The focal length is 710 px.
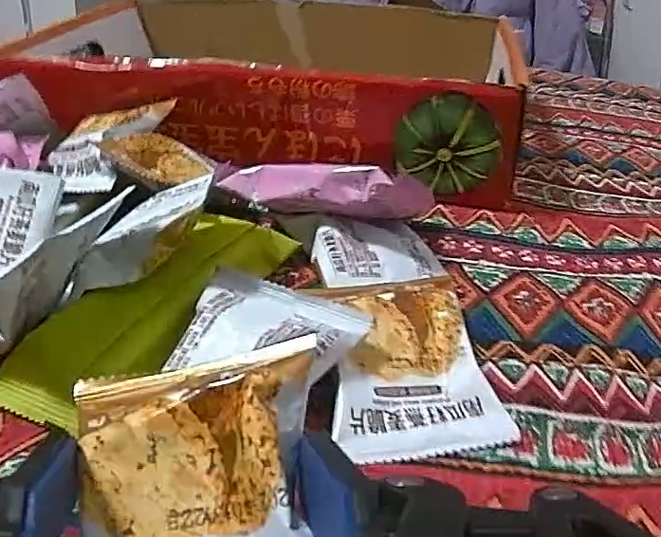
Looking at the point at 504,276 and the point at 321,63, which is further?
the point at 321,63

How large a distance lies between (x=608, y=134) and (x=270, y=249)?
0.342m

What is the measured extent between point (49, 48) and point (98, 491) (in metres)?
0.429

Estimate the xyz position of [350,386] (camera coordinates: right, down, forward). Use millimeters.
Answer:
(7, 39, 235)

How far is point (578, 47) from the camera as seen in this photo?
118.7 centimetres

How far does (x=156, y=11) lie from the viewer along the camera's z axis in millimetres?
589

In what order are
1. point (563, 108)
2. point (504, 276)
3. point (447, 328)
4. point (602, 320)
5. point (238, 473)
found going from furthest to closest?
point (563, 108) > point (504, 276) > point (602, 320) > point (447, 328) > point (238, 473)

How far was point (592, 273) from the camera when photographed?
0.332 metres

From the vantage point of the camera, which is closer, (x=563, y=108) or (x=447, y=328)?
(x=447, y=328)

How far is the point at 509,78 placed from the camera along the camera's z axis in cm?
40.2

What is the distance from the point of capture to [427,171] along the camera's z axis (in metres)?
0.380

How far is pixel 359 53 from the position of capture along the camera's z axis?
1.882 feet

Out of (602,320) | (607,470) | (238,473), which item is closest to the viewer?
(238,473)

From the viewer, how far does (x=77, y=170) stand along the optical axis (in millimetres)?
325

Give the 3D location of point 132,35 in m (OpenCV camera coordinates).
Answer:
(-0.167, -0.205, 0.577)

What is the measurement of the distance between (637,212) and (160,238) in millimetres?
287

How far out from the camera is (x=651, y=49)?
1530 millimetres

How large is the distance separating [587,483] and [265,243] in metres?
0.167

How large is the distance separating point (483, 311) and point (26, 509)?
0.235 m

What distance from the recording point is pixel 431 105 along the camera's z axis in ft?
1.176

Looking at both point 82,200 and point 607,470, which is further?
point 82,200

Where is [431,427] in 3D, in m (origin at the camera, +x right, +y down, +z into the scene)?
(0.034, 0.052, 0.229)

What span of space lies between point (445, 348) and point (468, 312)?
48 millimetres
